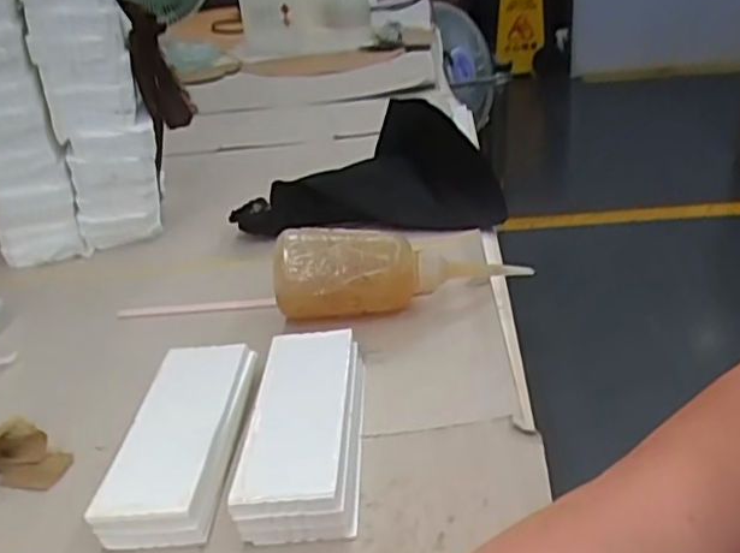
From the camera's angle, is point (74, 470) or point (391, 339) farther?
point (391, 339)

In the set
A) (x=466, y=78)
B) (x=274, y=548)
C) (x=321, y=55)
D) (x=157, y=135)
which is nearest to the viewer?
(x=274, y=548)

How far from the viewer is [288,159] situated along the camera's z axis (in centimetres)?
101.1

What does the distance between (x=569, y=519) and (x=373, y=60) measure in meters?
1.293

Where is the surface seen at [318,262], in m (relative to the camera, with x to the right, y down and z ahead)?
(-0.036, -0.010, 0.524)

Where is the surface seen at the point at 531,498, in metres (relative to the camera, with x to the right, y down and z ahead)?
(0.079, 0.109, 0.359)

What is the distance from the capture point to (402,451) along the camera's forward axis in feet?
1.355

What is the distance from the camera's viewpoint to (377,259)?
0.524 m

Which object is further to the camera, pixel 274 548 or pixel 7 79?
pixel 7 79

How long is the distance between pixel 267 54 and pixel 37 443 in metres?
1.157

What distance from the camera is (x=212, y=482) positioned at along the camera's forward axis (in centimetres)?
39.5

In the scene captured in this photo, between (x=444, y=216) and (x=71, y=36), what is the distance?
0.412 m

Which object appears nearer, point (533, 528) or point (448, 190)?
point (533, 528)

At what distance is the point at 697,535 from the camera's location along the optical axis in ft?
0.856

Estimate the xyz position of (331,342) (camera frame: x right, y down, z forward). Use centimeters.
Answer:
(-2.5, 4.3, 48.7)

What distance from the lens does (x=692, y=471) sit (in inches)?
11.26

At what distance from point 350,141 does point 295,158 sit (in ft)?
0.261

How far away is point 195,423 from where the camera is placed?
1.426 feet

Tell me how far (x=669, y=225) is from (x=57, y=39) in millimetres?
2339

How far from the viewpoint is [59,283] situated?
2.206ft

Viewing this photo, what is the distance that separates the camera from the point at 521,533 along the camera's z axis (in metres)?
0.264

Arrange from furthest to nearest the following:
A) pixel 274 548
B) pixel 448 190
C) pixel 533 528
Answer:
pixel 448 190 > pixel 274 548 > pixel 533 528

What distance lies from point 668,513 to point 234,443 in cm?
25.6
